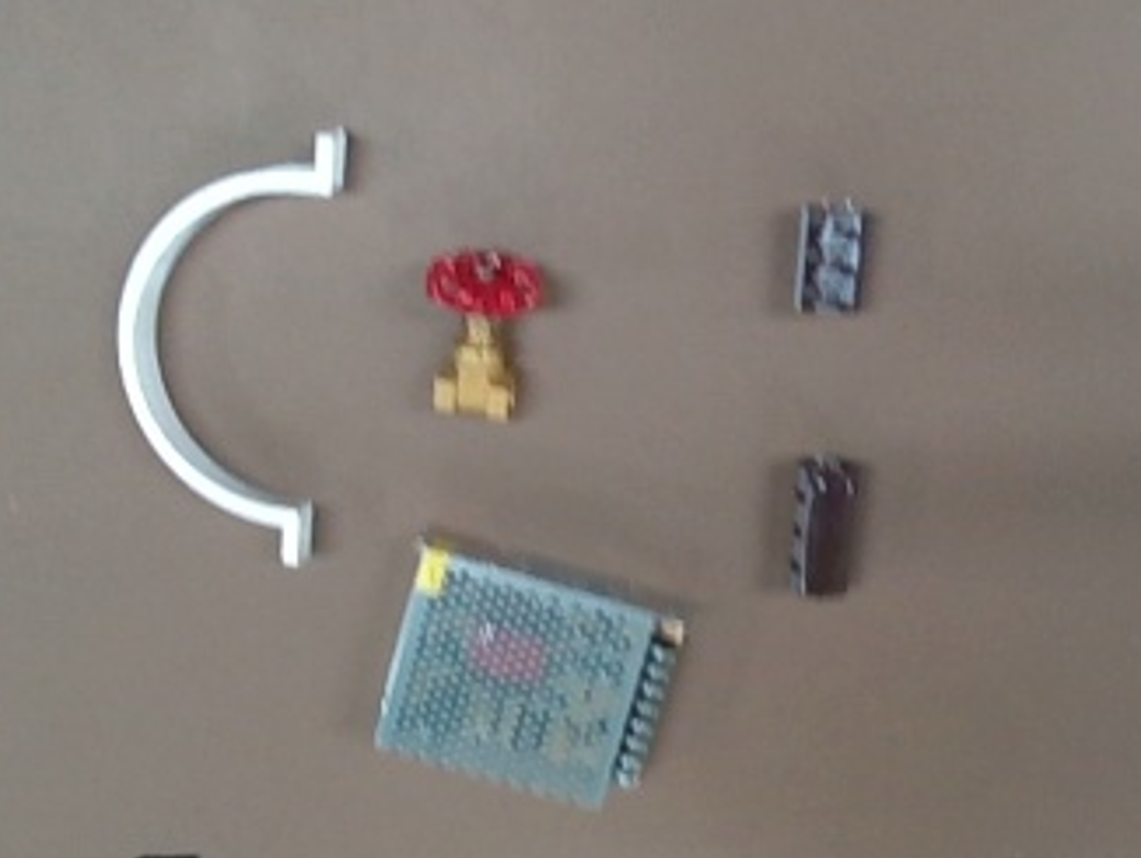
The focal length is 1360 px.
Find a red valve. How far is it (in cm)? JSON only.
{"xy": [488, 285], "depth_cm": 59.4}
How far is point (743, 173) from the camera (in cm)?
61.9
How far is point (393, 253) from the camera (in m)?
0.628
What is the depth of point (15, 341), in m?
0.637
